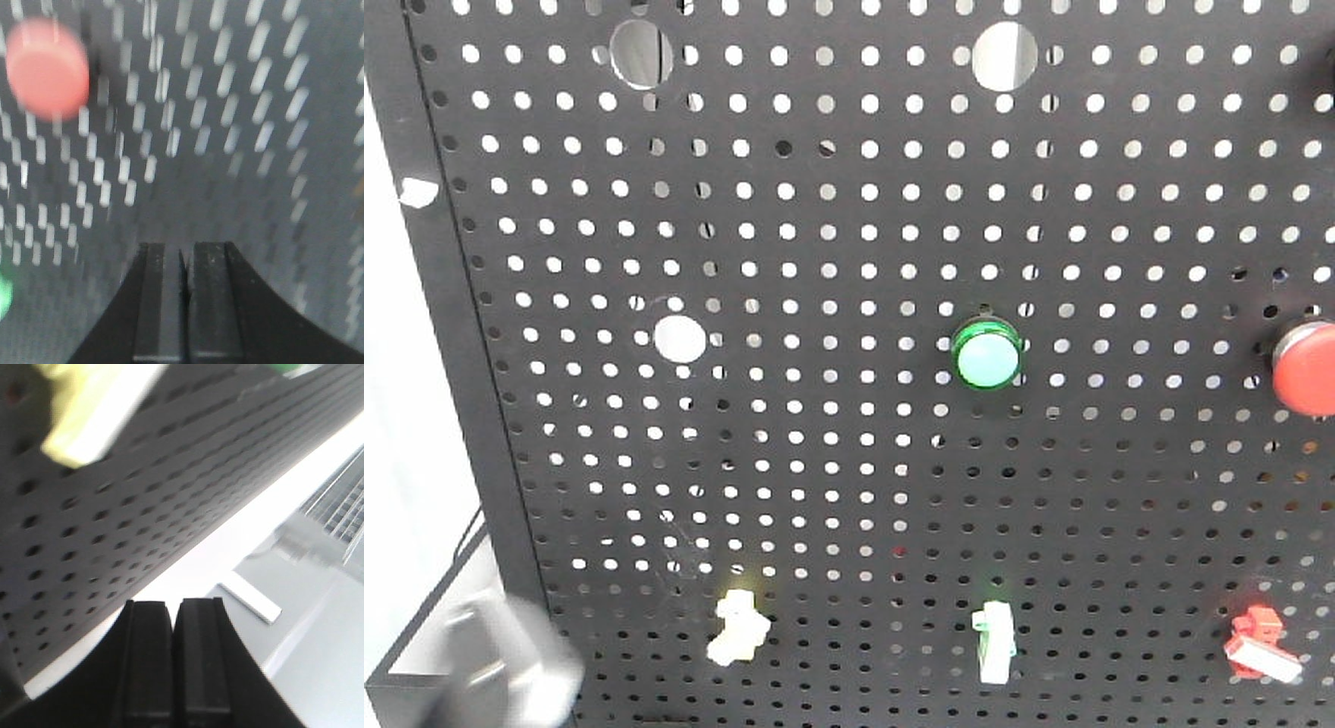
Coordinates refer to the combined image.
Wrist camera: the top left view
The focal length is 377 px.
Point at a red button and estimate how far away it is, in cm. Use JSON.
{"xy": [47, 67], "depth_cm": 17.1}
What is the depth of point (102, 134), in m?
0.203
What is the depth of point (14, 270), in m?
0.271
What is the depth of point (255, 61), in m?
0.170
